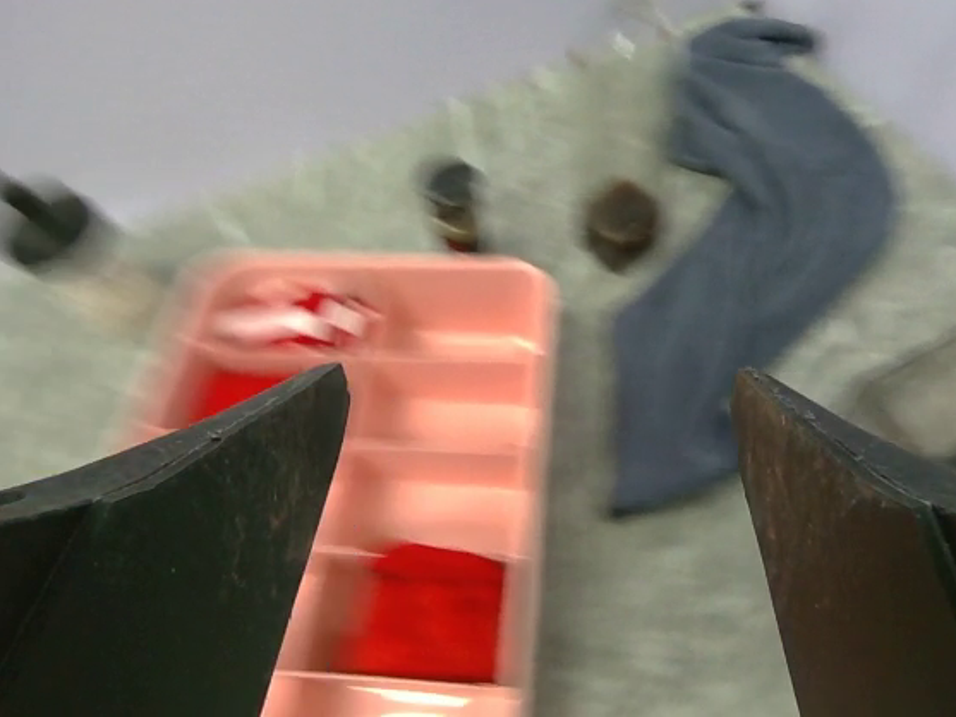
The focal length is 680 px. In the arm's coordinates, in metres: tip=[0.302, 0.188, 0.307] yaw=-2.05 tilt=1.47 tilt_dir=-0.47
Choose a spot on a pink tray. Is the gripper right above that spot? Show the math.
Pink tray: at (445, 455)
Spot straight below the gripper: (591, 616)
Offset right in the image ≈ -0.078 m
Offset up in the image ≈ 0.073 m
Image right, in the arm's axes = (cos(yaw), sin(yaw)) = (cos(-2.05), sin(-2.05)) = (-0.461, -0.887)
Image up, in the arm's axes = (-sin(yaw), cos(yaw)) = (0.887, -0.461)
Move = offset right · image right + offset up · image up = -0.078 · (-0.461, -0.887) + 0.073 · (0.887, -0.461) = (0.101, 0.036) m
Goal = tip + move = (0.302, 0.188) + (0.101, 0.036) = (0.403, 0.224) m
Distance to move = √(0.101² + 0.036²) = 0.107 m
Lined up (within 0.02 m)? 0.107 ≥ 0.02, so no
